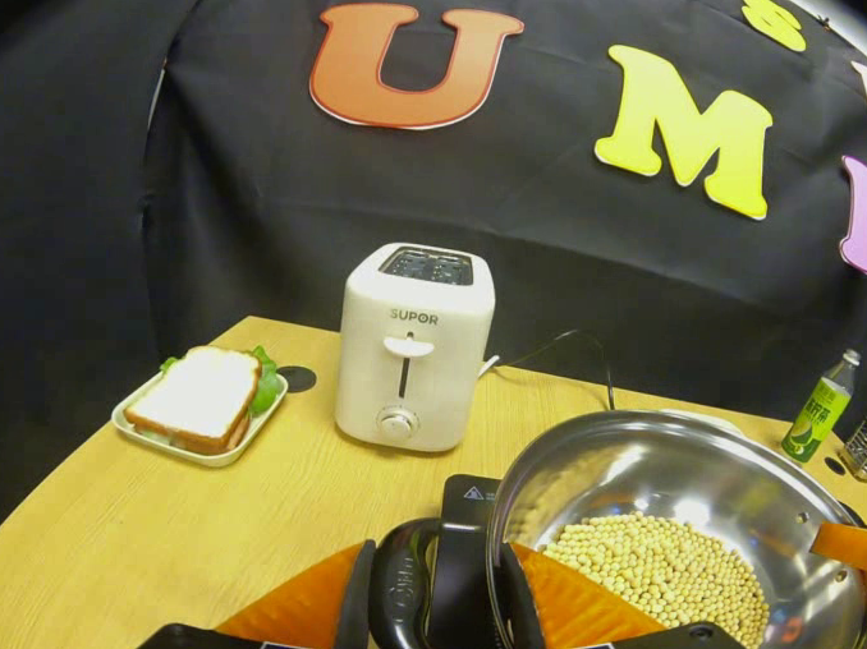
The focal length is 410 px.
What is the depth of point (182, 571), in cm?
18.9
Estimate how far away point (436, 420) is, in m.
0.335
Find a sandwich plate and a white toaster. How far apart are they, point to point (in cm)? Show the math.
Sandwich plate: at (155, 442), depth: about 25.9 cm
White toaster: at (417, 311), depth: about 28.5 cm
Offset in the image plane: about 23.9 cm
Depth offset = 28.5 - 25.9 = 2.6 cm
Distance = sqrt(offset in the image plane^2 + depth offset^2) = sqrt(23.9^2 + 2.6^2) = 24.0 cm
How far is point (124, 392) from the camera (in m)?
0.510
